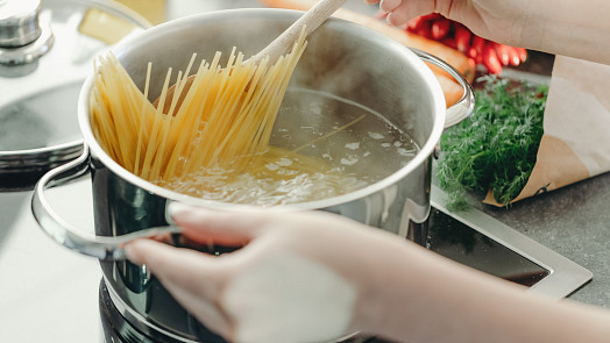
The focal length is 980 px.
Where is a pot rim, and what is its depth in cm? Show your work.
Pixel: (309, 204)
Edges: (78, 116), (445, 116)
Span in the image = 445 − 78 = 367 px
Actual span ≈ 21.9 cm
Distance from the camera = focal length × actual span / span in the image = 980 × 21.9 / 367 = 58.5 cm
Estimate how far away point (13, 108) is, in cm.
80.5
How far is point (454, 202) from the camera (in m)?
0.773
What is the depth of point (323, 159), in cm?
72.4
